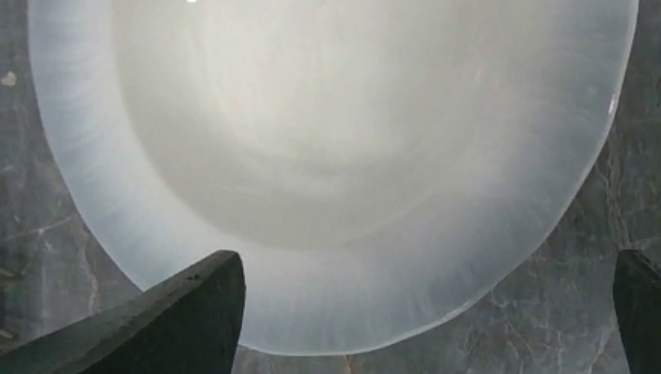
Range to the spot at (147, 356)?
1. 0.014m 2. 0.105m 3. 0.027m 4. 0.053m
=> 2. 0.105m
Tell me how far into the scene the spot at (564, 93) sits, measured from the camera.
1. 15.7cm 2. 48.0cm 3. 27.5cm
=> 1. 15.7cm
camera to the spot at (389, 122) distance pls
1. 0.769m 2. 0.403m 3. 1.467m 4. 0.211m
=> 4. 0.211m
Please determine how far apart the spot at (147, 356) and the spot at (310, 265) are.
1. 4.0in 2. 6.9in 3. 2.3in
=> 1. 4.0in
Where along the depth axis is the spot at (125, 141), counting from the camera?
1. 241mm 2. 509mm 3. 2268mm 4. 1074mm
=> 1. 241mm
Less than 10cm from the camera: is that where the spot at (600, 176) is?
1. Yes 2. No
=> 2. No
